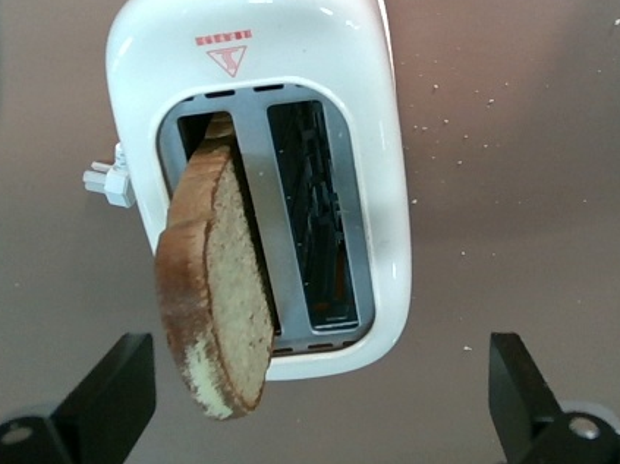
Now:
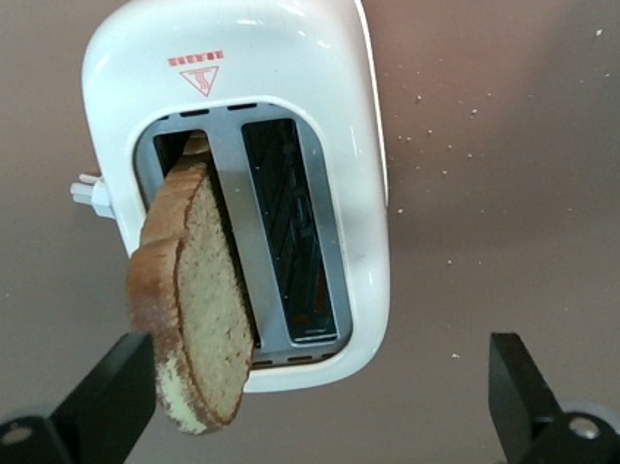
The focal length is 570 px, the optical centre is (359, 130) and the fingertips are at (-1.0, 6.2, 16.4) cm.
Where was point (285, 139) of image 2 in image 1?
[301, 127]
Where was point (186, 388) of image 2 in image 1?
[214, 371]
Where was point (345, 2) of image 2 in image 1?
out of view
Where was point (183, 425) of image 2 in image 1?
[210, 409]
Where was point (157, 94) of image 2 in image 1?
[183, 74]
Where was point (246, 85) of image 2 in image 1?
[274, 65]
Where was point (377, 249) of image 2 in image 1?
[400, 235]
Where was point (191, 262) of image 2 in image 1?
[218, 244]
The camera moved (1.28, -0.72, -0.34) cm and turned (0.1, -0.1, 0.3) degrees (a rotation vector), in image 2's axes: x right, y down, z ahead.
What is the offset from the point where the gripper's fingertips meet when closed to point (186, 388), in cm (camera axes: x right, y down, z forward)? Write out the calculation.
Match in image 1: (214, 371)
Lens distortion: small
Without the rotation = (214, 371) rotated by (-0.1, 0.1, -0.3) degrees = (216, 373)
Parallax in x = 216 − 186 = 30 px
Pixels from centre = 216 − 359 = -143 px
Depth = (focal length × move right − pixels from centre × move ahead) / parallax = (570 × 1.28 − (-143) × (-0.34)) / 30 = (729.6 − 48.62) / 30 = 680.98 / 30 = 22.7 cm
Right of the camera ≈ -7.0 cm
Down from the camera ≈ 10.4 cm
Offset = (right, down, depth) − fingertips = (-7.0, 10.4, 22.7) − (-1.0, 6.2, 16.4) = (-6.0, 4.2, 6.3) cm
Would closing now pinch that exact spot? no
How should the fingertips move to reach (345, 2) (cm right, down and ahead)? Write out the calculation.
Match in image 1: out of view, so can't triangulate
Estimated depth ≈ 31.0 cm
Right of the camera = (x − centre x) × depth / focal length = (345 − 359) × 31.0 / 570 = -0.8 cm
Down from the camera = (y − centre y) × depth / focal length = (2 − 130) × 31.0 / 570 = -7.0 cm
Offset = (right, down, depth) − fingertips = (-0.8, -7.0, 31.0) − (-1.0, 6.2, 16.4) = (0.2, -13.2, 14.6) cm
Would closing now pinch that exact spot? no
